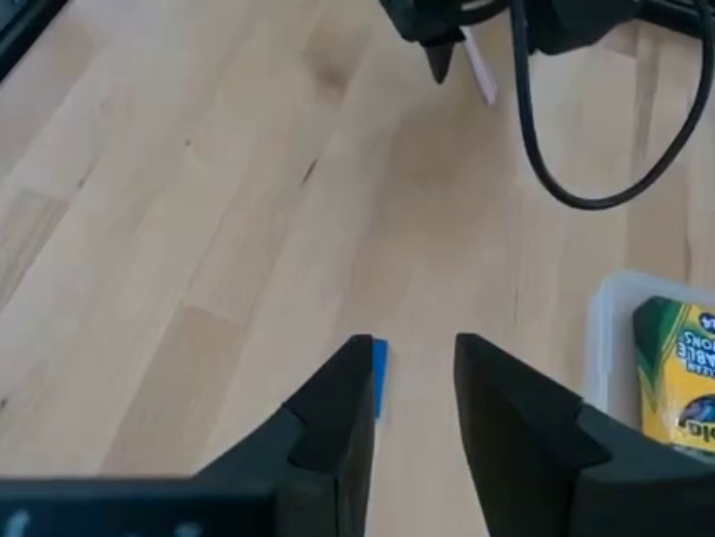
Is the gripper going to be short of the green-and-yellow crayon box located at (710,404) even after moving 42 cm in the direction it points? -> Nope
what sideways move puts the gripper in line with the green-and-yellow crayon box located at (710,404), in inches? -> Right: 7 in
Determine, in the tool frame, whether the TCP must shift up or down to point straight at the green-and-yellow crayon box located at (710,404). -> Down
